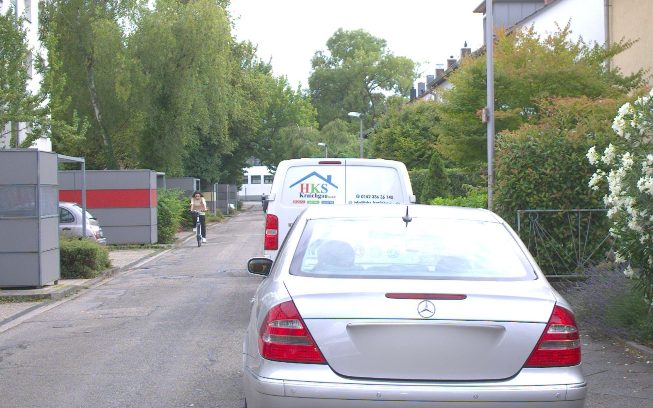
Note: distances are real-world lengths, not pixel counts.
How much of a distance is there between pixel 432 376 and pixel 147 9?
49.3 meters

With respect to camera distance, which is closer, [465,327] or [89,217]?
[465,327]

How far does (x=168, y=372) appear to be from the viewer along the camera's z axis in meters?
9.93

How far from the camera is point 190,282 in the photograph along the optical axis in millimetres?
20201

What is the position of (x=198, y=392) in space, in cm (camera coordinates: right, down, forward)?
(-97, 147, 898)

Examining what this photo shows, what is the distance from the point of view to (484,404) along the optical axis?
210 inches

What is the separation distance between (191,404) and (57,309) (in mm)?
8558

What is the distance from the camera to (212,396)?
8.71 meters

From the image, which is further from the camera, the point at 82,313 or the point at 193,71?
the point at 193,71

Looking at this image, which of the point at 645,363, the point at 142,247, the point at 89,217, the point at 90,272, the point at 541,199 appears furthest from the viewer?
the point at 142,247

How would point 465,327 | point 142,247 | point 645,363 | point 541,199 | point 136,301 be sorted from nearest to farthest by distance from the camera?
point 465,327, point 645,363, point 541,199, point 136,301, point 142,247

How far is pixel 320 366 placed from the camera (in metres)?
5.46

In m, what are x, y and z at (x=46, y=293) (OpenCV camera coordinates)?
(-4.29, 1.45, 18.02)

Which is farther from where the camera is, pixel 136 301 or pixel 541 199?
pixel 136 301

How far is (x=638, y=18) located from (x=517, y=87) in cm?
481

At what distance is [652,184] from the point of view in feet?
29.4

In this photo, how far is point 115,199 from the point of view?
34972 millimetres

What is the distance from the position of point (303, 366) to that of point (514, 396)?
99 centimetres

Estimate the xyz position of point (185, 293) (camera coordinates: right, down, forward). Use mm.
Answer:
(-2145, 1444, 18064)

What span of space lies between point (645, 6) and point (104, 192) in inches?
716

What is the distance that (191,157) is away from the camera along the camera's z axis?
178 ft

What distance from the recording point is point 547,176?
15023mm

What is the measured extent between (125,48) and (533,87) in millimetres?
32025
